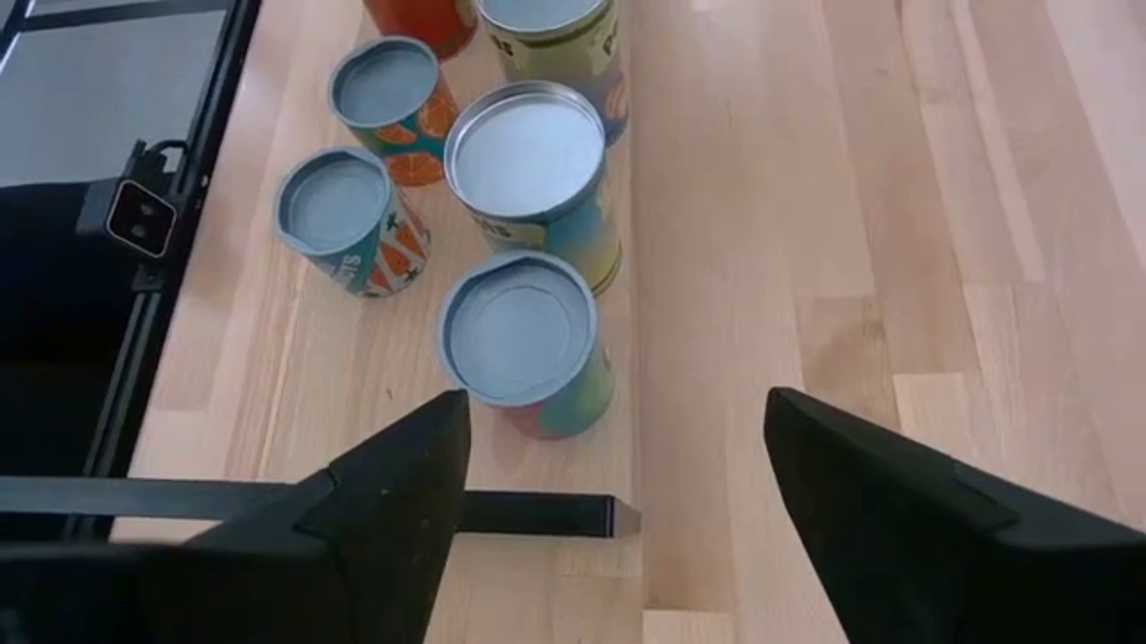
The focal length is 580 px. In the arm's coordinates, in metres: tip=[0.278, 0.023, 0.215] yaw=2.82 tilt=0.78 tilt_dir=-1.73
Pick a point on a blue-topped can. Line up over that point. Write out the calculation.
Blue-topped can: pixel (523, 355)
Where the gripper would land: (661, 518)
Gap right in the image ~ -0.048 m
Gap up in the image ~ 0.052 m
Image right, in the arm's axes = (cos(yaw), sin(yaw)) = (cos(2.82), sin(2.82)) = (-0.949, 0.316)
Image up, in the arm's axes = (-sin(yaw), cos(yaw)) = (-0.316, -0.949)
Move = gap right * image right + gap up * image up = -0.048 * (-0.949, 0.316) + 0.052 * (-0.316, -0.949) = (0.029, -0.065) m
Target = tip + move = (0.278, 0.023) + (0.029, -0.065) = (0.307, -0.042) m
Length of the move = sqrt(0.029**2 + (-0.065)**2) = 0.071 m
Lined up already (within 0.02 m)? 0.071 >= 0.02, so no
